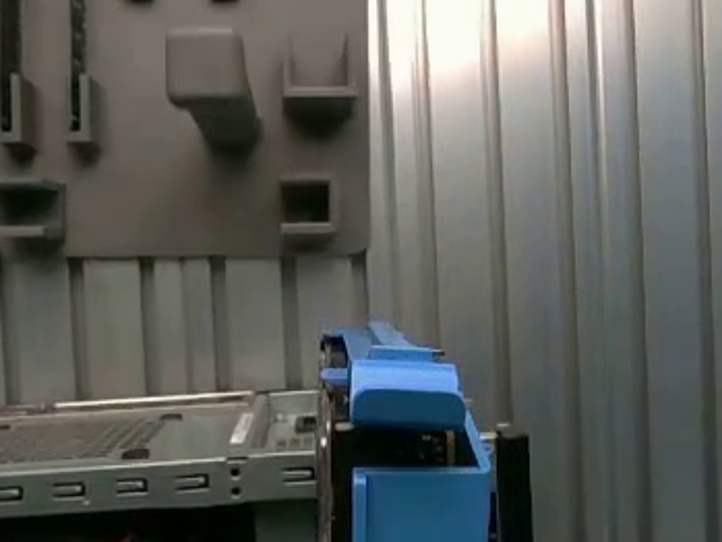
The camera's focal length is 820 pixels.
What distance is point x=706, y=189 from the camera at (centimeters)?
47.9
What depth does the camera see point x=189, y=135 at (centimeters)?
45.2
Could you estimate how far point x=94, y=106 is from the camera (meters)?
0.436
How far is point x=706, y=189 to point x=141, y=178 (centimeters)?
32.1
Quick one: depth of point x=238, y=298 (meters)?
0.459
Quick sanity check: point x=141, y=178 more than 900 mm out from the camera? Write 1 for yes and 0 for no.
0
